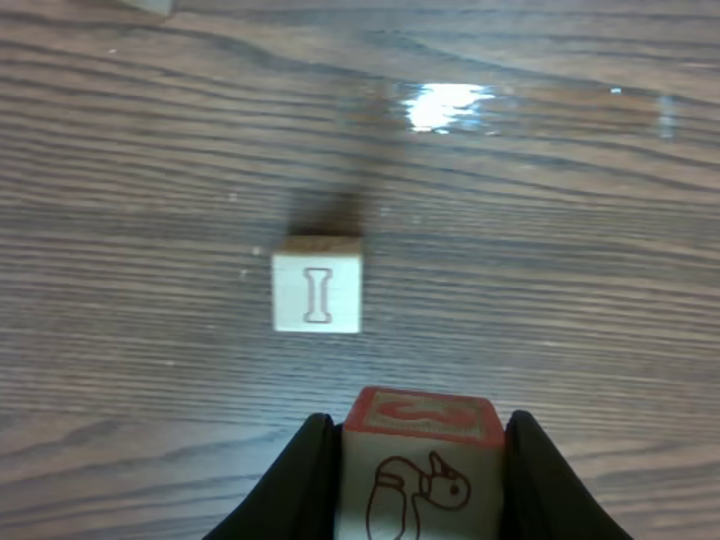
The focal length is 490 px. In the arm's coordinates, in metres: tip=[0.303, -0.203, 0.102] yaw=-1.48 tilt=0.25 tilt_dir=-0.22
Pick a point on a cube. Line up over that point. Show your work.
Cube: pixel (423, 440)
Where the gripper would land: (401, 443)
Gap right in the picture ≈ 0.004 m
Gap up in the picture ≈ 0.009 m
Picture right, in the arm's axes = (cos(yaw), sin(yaw)) = (cos(-1.48), sin(-1.48)) = (0.091, -0.996)
Picture up, in the arm's axes = (-sin(yaw), cos(yaw)) = (0.996, 0.091)
Move = gap right × picture right + gap up × picture up = 0.004 × (0.091, -0.996) + 0.009 × (0.996, 0.091) = (0.009, -0.003) m
New position = tip + move = (0.303, -0.203) + (0.009, -0.003) = (0.312, -0.206) m
Distance to move = √(0.009² + (-0.003)²) = 0.009 m
Lined up before moving (within 0.02 m)? 0.009 < 0.02, so yes
